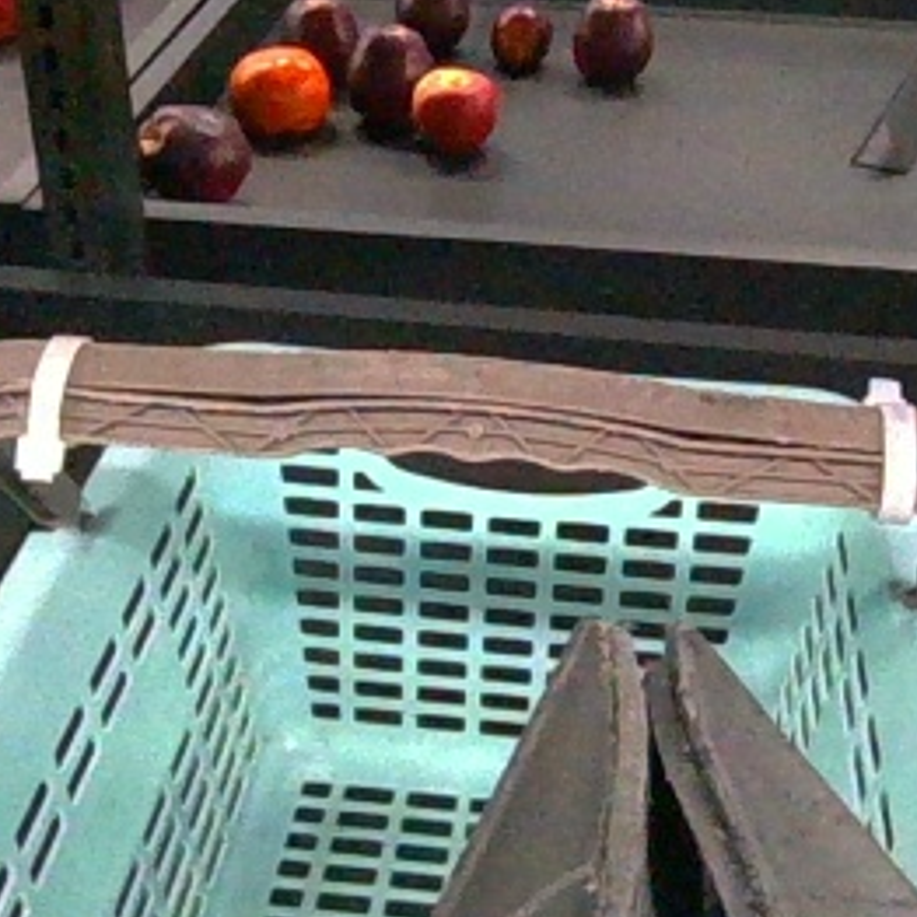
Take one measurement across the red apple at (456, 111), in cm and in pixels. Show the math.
Physical span ≈ 7.4 cm
Edges: (456, 68), (456, 155)
Apparent span = 155 - 68 = 87 px
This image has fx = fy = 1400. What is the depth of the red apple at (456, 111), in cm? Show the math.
Depth = focal length · physical span / apparent span = 1400 · 7.4 / 87 = 119.1 cm
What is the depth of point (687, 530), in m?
0.56
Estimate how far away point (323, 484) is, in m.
0.57
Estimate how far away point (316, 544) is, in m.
0.58
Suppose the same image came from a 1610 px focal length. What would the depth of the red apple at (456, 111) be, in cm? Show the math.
Depth = focal length · physical span / apparent span = 1610 · 7.4 / 87 = 136.9 cm
